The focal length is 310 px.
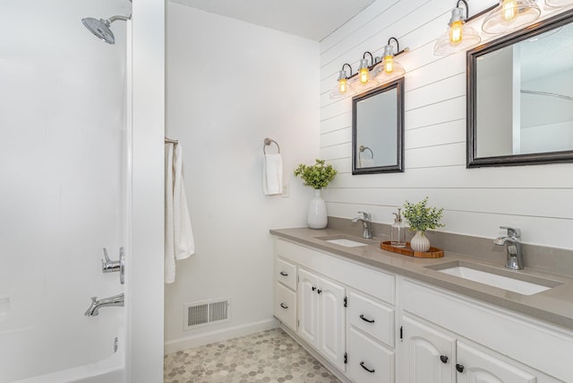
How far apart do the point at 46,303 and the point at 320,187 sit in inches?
81.1

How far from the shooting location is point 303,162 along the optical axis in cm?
285

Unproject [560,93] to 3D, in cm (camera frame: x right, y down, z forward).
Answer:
(118, -42, 133)

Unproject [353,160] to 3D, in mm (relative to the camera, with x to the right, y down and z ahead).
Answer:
(546, -257, 2516)

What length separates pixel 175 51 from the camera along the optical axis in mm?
2320

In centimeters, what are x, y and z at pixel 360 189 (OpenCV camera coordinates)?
(59, -1, 246)

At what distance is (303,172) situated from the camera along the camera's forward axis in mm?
2709

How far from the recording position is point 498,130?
1540 mm

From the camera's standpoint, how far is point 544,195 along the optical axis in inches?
53.9

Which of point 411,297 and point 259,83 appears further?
point 259,83

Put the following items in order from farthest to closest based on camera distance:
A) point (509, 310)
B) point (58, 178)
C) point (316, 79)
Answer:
1. point (316, 79)
2. point (58, 178)
3. point (509, 310)

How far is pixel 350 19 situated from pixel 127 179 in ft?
7.31

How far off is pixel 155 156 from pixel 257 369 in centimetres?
164

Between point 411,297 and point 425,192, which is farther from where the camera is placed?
point 425,192

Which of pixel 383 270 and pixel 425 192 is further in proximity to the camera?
pixel 425 192

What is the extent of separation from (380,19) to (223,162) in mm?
1603

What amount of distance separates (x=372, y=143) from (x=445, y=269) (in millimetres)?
1112

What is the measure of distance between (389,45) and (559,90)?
3.34 feet

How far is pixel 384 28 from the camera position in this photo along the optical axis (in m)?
2.23

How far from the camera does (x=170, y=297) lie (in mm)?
2314

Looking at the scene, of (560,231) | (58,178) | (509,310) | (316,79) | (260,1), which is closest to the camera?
(509,310)

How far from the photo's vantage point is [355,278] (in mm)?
1734

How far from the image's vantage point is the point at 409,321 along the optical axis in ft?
4.65
